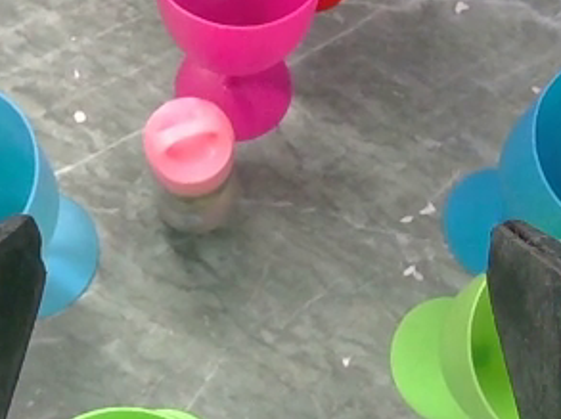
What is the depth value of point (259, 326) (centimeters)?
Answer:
45 centimeters
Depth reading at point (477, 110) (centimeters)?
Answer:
49 centimeters
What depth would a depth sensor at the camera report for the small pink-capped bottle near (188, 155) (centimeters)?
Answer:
34 centimeters
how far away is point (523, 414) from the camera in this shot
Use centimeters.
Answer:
13 centimeters
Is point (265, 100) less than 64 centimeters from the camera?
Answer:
yes
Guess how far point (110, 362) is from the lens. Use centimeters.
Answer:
44 centimeters
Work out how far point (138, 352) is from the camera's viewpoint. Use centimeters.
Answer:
44 centimeters
